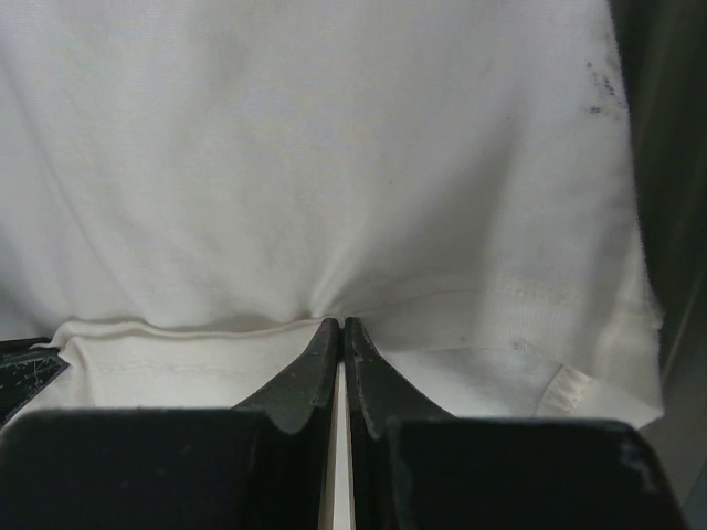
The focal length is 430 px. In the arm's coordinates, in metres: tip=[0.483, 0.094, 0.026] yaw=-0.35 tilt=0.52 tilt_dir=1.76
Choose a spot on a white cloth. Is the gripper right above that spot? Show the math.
White cloth: pixel (227, 168)
Spot straight below the gripper: (344, 324)
Gap right in the picture ≈ -0.039 m
Gap up in the picture ≈ 0.052 m
Picture right, in the arm's axes = (cos(yaw), sin(yaw)) = (cos(-0.35), sin(-0.35)) = (0.939, -0.343)
Picture up, in the arm's axes = (-sin(yaw), cos(yaw)) = (0.343, 0.939)
Move = gap right × picture right + gap up × picture up = -0.039 × (0.939, -0.343) + 0.052 × (0.343, 0.939) = (-0.019, 0.062) m
New position = tip + move = (0.483, 0.094) + (-0.019, 0.062) = (0.464, 0.156) m
Distance to move = √((-0.019)² + 0.062²) = 0.065 m
Lined up (within 0.02 m)? 0.065 ≥ 0.02, so no
